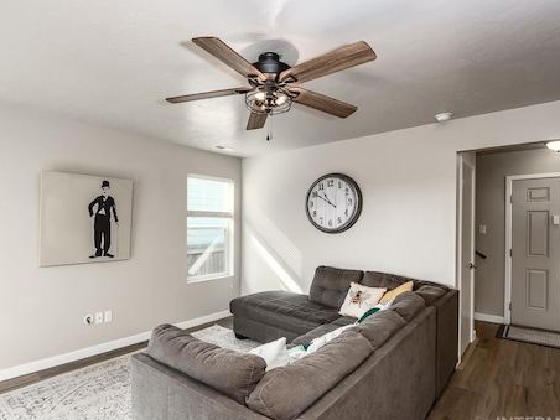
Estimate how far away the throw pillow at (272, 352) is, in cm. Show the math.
Endpoints: (248, 352), (286, 339)
Physical span: about 19.8 cm
Span in the image = sqrt((286 - 248)^2 + (352 - 339)^2) = 40 px
Focal length: about 340 px
Depth = focal length * physical span / span in the image = 340 * 19.8 / 40 = 168.3 cm
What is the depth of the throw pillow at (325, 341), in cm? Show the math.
Endpoints: (303, 356), (356, 322)
Physical span: about 37.6 cm
Span in the image = sqrt((356 - 303)^2 + (356 - 322)^2) = 63 px
Depth = focal length * physical span / span in the image = 340 * 37.6 / 63 = 202.9 cm
